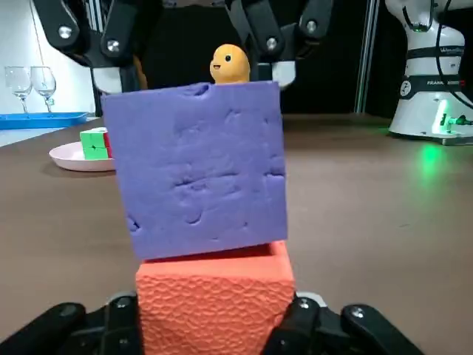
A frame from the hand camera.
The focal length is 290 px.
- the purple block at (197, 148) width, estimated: 5.4 cm
